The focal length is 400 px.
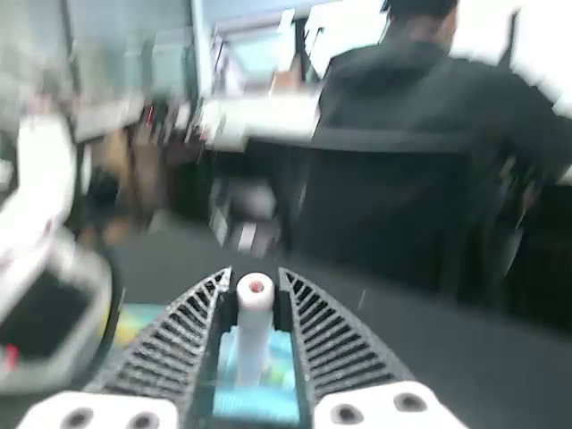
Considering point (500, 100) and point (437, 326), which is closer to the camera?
point (437, 326)

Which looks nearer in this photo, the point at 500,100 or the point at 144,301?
the point at 144,301

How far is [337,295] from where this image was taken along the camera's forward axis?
429mm

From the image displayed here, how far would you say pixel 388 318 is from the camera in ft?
1.281

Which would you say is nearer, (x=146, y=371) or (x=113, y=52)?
(x=146, y=371)

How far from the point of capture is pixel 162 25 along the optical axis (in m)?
3.210

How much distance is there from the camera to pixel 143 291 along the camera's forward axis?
0.448 metres

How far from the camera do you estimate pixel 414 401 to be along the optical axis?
7.7cm

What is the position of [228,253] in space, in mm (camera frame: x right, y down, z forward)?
(-68, 55, 522)

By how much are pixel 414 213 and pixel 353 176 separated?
11.5 cm

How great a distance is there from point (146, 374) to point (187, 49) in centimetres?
355.9

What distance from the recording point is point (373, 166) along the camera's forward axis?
665 mm

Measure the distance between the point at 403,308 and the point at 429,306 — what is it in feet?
0.089

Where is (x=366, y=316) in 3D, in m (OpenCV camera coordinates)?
(0.083, 0.103, 0.394)

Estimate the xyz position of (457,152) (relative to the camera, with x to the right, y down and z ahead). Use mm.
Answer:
(267, -88, 618)

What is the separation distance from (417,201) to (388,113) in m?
0.155

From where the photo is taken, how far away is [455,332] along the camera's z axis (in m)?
0.371

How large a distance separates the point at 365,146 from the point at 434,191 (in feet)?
0.433

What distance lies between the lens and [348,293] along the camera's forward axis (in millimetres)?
430

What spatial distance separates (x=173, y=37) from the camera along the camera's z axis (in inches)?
128.23

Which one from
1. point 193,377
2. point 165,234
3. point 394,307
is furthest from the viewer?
point 165,234

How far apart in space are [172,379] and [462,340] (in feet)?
1.122

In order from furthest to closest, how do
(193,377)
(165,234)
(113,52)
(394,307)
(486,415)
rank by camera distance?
1. (113,52)
2. (165,234)
3. (394,307)
4. (486,415)
5. (193,377)
